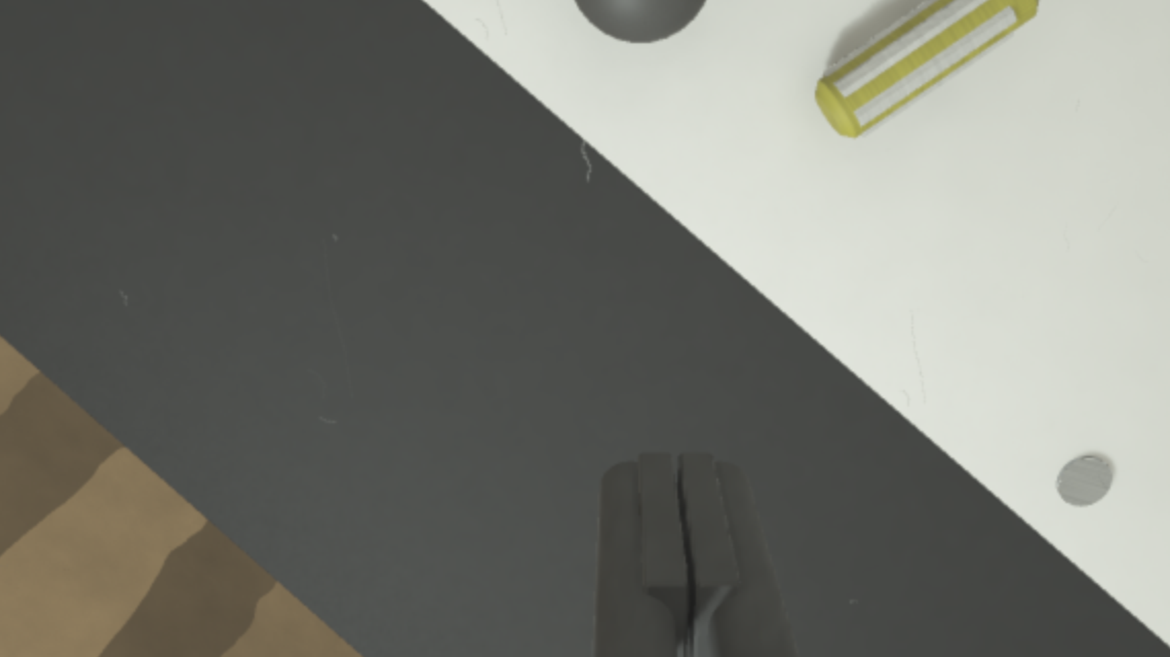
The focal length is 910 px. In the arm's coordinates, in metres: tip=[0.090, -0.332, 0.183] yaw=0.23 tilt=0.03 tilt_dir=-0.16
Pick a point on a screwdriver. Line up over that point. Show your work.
Screwdriver: pixel (939, 40)
Spot straight below the gripper: (637, 273)
Gap right in the image ≈ 0.082 m
Gap up in the image ≈ 0.072 m
Image right, in the arm's axes = (cos(yaw), sin(yaw)) = (cos(0.23), sin(0.23)) = (0.974, 0.228)
Image up, in the arm's axes = (-sin(yaw), cos(yaw)) = (-0.228, 0.974)
Move = gap right * image right + gap up * image up = 0.082 * (0.974, 0.228) + 0.072 * (-0.228, 0.974) = (0.063, 0.089) m
Goal = tip + move = (0.090, -0.332) + (0.063, 0.089) = (0.153, -0.243) m
Distance to move = sqrt(0.063^2 + 0.089^2) = 0.109 m
Lined up before the move (within 0.02 m)? 0.109 >= 0.02, so no
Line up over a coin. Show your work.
Coin: pixel (1084, 481)
Spot straight below the gripper: (637, 273)
Gap right in the image ≈ 0.157 m
Gap up in the image ≈ -0.076 m
Image right, in the arm's axes = (cos(yaw), sin(yaw)) = (cos(0.23), sin(0.23)) = (0.974, 0.228)
Image up, in the arm's axes = (-sin(yaw), cos(yaw)) = (-0.228, 0.974)
Move = gap right * image right + gap up * image up = 0.157 * (0.974, 0.228) + (-0.076) * (-0.228, 0.974) = (0.170, -0.038) m
Goal = tip + move = (0.090, -0.332) + (0.170, -0.038) = (0.260, -0.370) m
Distance to move = sqrt(0.170^2 + (-0.038)^2) = 0.174 m
Lined up before the move (within 0.02 m)? 0.174 >= 0.02, so no
